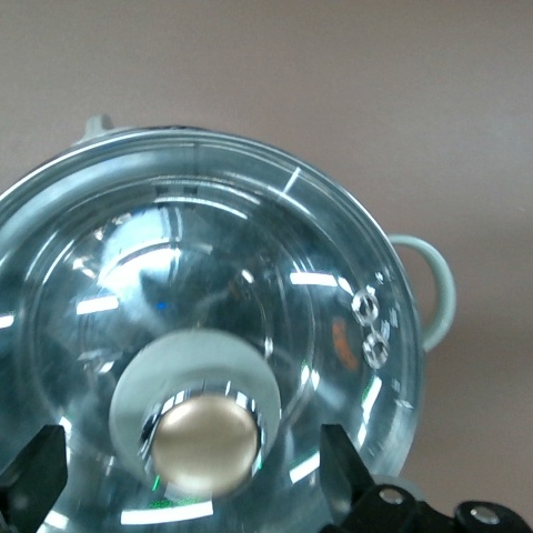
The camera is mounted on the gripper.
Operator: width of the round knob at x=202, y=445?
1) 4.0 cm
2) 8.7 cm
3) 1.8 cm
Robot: 1
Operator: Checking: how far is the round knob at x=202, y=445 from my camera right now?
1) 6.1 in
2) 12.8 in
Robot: 1
